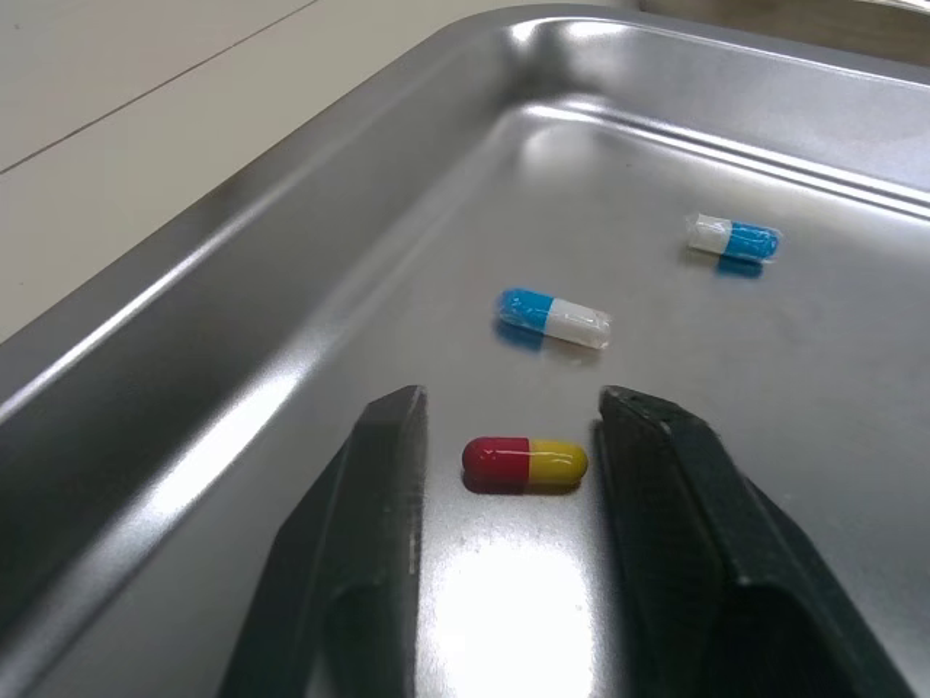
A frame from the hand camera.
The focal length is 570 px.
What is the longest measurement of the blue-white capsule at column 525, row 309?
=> 0.023 metres end to end.
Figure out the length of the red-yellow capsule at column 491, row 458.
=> I make the red-yellow capsule at column 491, row 458 about 0.020 metres.
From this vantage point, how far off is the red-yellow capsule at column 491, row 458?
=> 0.092 metres.
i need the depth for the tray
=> Around 0.158 metres.
